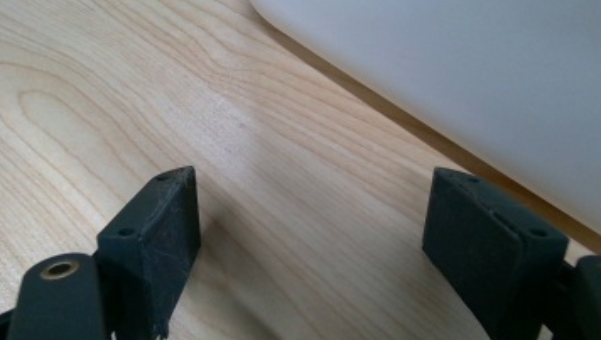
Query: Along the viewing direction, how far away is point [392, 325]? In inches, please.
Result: Depth: 3.7 in.
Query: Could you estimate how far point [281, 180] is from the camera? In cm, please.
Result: 11.5 cm from the camera.
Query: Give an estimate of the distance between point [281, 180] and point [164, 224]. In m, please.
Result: The distance is about 0.048 m.
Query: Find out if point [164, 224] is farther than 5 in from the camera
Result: No
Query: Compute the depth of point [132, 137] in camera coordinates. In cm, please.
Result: About 12.0 cm.
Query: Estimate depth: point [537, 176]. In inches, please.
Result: Somewhere near 3.9 in.
